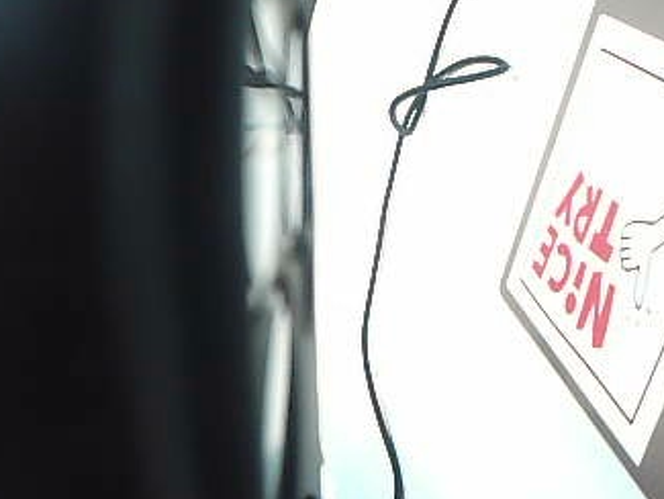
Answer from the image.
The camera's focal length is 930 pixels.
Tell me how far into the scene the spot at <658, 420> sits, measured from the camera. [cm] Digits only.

21.6

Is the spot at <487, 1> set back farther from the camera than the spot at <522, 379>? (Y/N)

Y

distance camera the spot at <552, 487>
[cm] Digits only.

29.6

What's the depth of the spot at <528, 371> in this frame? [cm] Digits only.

32.3

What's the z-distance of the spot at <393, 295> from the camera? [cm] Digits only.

47.5

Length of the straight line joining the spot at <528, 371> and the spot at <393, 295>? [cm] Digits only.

15.7

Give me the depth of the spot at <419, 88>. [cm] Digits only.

48.7

